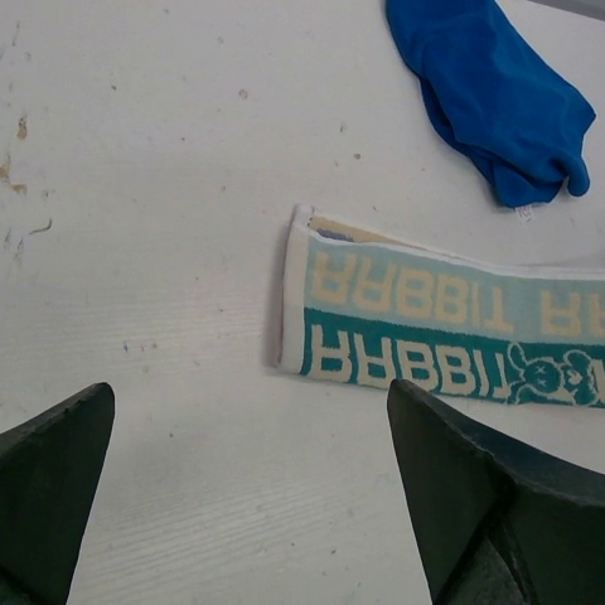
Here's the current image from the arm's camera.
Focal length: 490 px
Operator: What's the approach-axis offset to the patterned towel near (381,309) from the fingertips in metres? A rough figure will do.
Robot: Estimated 0.18 m.
Operator: Left or right of the gripper: the blue towel near (499,106)?
Robot: From what I can see, right.
Operator: From the wrist camera, does the patterned towel near (381,309) show up left or right of the gripper?
Robot: It's right for the patterned towel near (381,309).
Operator: What is the remaining forward travel for the fingers to reach the blue towel near (499,106) in metres? A rough figure will do.
Robot: Around 0.35 m forward.
